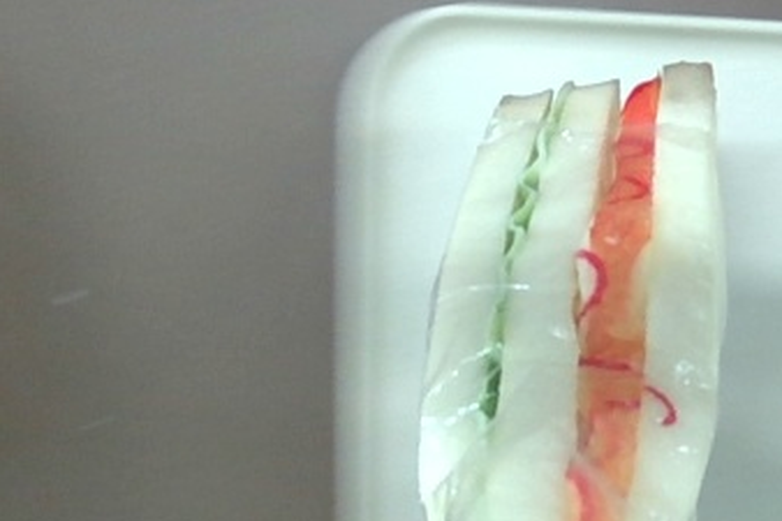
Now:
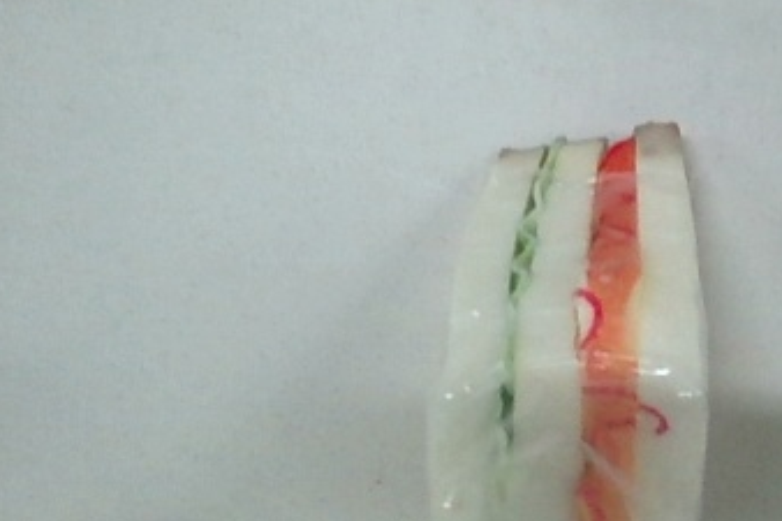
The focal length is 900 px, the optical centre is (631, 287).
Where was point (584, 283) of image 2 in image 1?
moved
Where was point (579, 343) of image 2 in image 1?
moved
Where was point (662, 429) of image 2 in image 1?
moved
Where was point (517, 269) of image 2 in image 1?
moved
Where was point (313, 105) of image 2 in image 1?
[723, 169]
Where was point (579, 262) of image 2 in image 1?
moved
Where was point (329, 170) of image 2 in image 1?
[734, 221]
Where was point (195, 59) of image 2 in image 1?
hidden
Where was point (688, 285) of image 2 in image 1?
moved
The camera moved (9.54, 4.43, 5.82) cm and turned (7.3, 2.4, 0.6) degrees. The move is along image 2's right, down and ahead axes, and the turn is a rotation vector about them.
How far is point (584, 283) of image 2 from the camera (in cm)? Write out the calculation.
In image 1: it moved, so can't triangulate
Estimated depth ~ 16.7 cm
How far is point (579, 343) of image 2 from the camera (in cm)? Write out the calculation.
In image 1: it moved, so can't triangulate
Estimated depth ~ 15.7 cm
